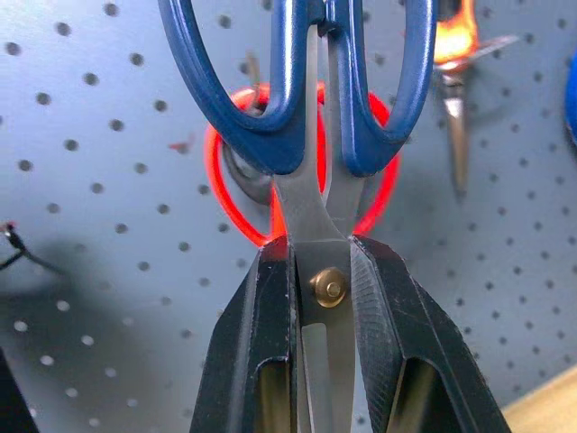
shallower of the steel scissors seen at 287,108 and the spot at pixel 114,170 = The steel scissors seen at 287,108.
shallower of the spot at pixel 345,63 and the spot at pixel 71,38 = The spot at pixel 345,63.
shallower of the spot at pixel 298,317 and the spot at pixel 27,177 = The spot at pixel 298,317.
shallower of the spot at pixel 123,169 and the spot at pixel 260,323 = The spot at pixel 260,323.
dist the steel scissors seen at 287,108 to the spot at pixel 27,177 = 19.1 centimeters.
